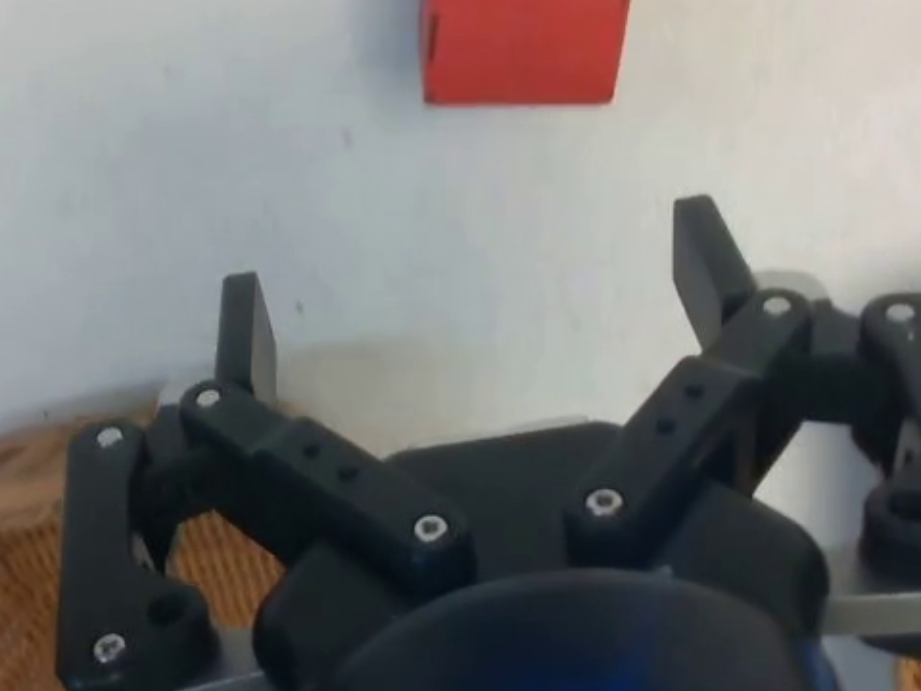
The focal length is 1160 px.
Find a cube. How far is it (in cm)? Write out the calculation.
Position in the image: (530, 18)
Endpoints: (425, 23), (626, 23)
Size in the image = 626 - 425 = 201 px
True size ≈ 4.9 cm
Distance from the camera = focal length * true size / size in the image = 1160 * 4.9 / 201 = 28.3 cm
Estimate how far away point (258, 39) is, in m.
0.346
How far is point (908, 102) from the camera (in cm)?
35.6
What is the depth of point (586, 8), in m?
0.284
